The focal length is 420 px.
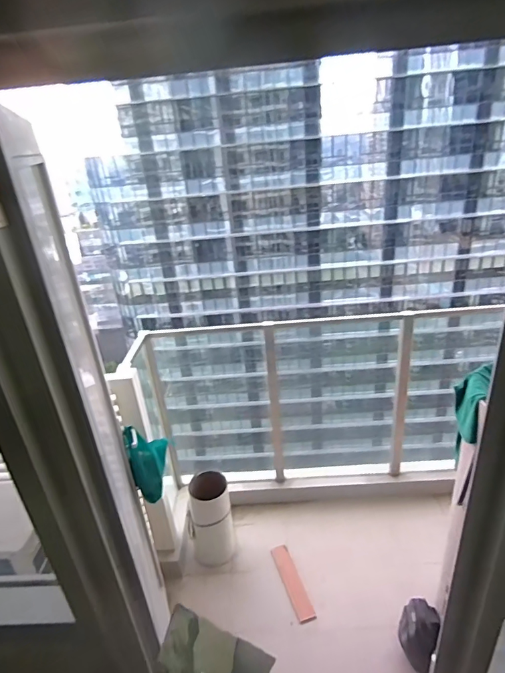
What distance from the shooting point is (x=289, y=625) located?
1.913m

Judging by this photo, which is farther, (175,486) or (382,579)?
(175,486)

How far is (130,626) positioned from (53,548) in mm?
297

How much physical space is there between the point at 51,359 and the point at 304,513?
6.884ft

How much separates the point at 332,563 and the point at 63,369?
1.915 metres

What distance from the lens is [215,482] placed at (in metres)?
2.051

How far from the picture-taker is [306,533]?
2290 millimetres

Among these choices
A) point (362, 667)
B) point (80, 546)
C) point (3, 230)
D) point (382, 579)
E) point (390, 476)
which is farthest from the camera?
point (390, 476)

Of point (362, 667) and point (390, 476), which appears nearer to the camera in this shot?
point (362, 667)

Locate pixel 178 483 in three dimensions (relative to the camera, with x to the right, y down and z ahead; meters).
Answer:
(-0.446, 0.888, 2.508)

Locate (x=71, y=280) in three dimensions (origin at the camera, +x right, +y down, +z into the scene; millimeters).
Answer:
(-542, -165, 1277)

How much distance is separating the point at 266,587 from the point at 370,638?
1.668 ft

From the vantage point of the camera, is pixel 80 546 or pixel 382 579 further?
pixel 382 579

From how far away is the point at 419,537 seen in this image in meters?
2.189

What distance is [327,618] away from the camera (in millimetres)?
1903

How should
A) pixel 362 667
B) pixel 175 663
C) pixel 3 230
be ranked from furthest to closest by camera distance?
1. pixel 362 667
2. pixel 3 230
3. pixel 175 663

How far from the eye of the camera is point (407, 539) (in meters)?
2.195

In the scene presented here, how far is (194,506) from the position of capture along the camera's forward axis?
80.05 inches

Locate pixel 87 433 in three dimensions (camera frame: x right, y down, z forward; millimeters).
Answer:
(-326, 193, 829)

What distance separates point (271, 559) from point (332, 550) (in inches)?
12.94

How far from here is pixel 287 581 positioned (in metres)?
2.059

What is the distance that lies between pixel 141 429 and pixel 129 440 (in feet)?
0.582

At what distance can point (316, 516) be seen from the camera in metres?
2.445
